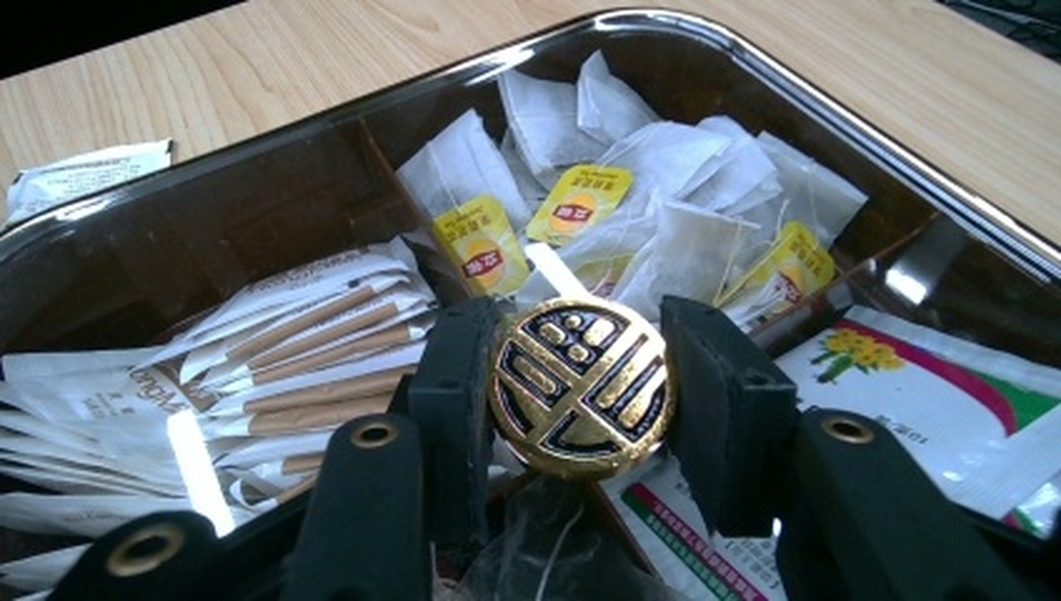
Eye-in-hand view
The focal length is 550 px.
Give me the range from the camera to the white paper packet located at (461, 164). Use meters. 0.180 m
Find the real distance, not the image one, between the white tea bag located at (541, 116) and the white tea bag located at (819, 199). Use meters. 0.094 m
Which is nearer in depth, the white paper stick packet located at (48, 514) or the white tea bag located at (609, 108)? the white paper stick packet
